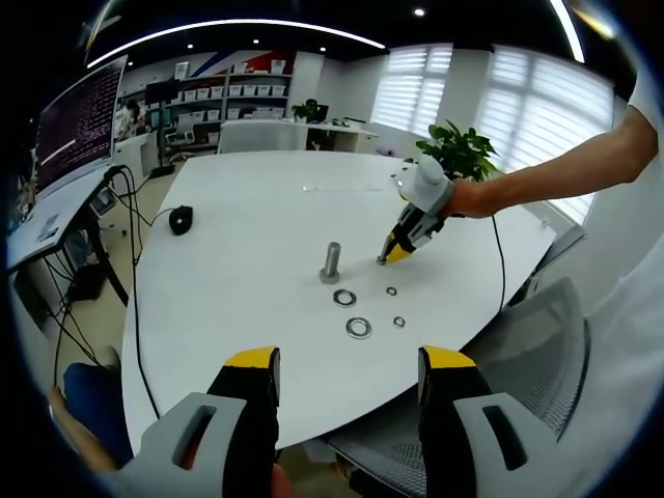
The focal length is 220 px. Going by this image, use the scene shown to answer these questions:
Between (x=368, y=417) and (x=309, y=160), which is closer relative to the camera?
(x=368, y=417)

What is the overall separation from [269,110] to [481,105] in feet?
12.248

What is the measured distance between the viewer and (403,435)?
190mm

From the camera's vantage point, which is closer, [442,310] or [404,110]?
[442,310]

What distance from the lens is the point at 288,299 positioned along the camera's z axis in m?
0.317

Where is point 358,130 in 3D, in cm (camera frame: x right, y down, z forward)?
(25.6, -192.4, 301.3)

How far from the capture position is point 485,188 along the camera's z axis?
10.66 inches

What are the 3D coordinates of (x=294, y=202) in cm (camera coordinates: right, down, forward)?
(-13.0, -14.1, 57.8)

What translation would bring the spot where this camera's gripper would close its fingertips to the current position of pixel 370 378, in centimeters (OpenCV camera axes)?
(3.2, 9.3, 12.3)

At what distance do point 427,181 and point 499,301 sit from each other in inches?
13.09

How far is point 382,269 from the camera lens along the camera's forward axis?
41.3 centimetres

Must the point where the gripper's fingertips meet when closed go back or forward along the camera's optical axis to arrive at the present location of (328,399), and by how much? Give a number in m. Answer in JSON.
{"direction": "forward", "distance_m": 0.093}

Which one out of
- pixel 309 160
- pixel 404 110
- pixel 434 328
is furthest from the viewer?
pixel 404 110

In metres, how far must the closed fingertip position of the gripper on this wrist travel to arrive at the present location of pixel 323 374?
0.147

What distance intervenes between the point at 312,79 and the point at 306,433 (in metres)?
5.069

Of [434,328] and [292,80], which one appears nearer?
[434,328]

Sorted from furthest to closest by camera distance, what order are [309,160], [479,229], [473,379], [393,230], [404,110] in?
[404,110], [309,160], [479,229], [393,230], [473,379]

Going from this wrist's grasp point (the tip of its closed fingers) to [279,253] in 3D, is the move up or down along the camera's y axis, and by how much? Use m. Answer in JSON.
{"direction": "up", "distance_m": 0.060}

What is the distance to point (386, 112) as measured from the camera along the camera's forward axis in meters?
3.413

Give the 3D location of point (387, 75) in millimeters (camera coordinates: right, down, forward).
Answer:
(872, -3434, 3112)

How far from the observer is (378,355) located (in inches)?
10.48

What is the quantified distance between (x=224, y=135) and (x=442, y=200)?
113.4 cm

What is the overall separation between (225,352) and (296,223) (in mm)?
328

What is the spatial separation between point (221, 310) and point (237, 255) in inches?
4.93

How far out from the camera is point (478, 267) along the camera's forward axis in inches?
19.18

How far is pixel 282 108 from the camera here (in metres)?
3.603

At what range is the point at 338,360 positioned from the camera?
252 mm
